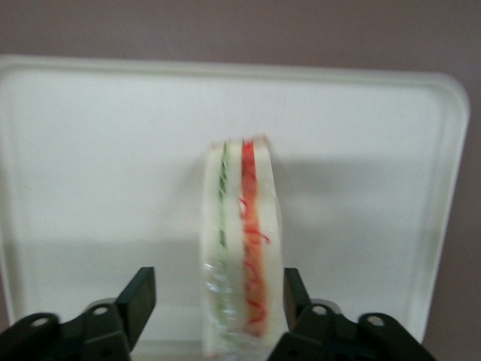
pre-approach fingertip alignment for the tray @ (x=106, y=139): Left 3.8 inches, up 3.0 inches
the tray @ (x=106, y=139) z distance from camera: 9.2 inches
